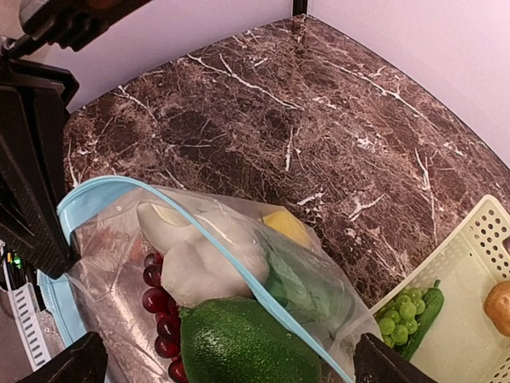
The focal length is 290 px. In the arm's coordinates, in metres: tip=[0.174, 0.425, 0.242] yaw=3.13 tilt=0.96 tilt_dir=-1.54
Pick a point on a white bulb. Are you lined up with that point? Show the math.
White bulb: pixel (204, 257)
Where the gripper would land if it went straight down: (235, 355)
Offset right in the image ~ -0.022 m
Offset up in the image ~ 0.063 m
Image right, in the arm's axes = (cos(yaw), sin(yaw)) = (cos(3.13), sin(3.13)) = (-1.000, 0.012)
Image up, in the arm's axes = (-sin(yaw), cos(yaw)) = (-0.012, -1.000)
Move = offset right * image right + offset up * image up = -0.022 * (-1.000, 0.012) + 0.063 * (-0.012, -1.000) = (0.021, -0.063) m
Target = tip + move = (0.174, 0.425) + (0.021, -0.063) = (0.195, 0.362) m
Distance to move = sqrt(0.021**2 + (-0.063)**2) = 0.066 m
Lined up (within 0.02 m)? 0.066 >= 0.02, so no
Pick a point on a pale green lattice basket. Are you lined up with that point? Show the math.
Pale green lattice basket: pixel (468, 343)
Where the gripper would land if it went straight down: (235, 355)
Offset right in the image ~ 0.292 m
Offset up in the image ~ -0.026 m, after correcting for the viewing angle (in raw pixels, the point is above the landing spot)
Image right, in the arm's axes = (cos(yaw), sin(yaw)) = (cos(3.13), sin(3.13)) = (-1.000, 0.012)
Image up, in the arm's axes = (-sin(yaw), cos(yaw)) = (-0.012, -1.000)
Move = offset right * image right + offset up * image up = 0.292 * (-1.000, 0.012) + (-0.026) * (-0.012, -1.000) = (-0.292, 0.030) m
Target = tip + move = (0.174, 0.425) + (-0.292, 0.030) = (-0.118, 0.455) m
Distance to move = sqrt((-0.292)**2 + 0.030**2) = 0.294 m
Lined up (within 0.02 m)? 0.294 >= 0.02, so no
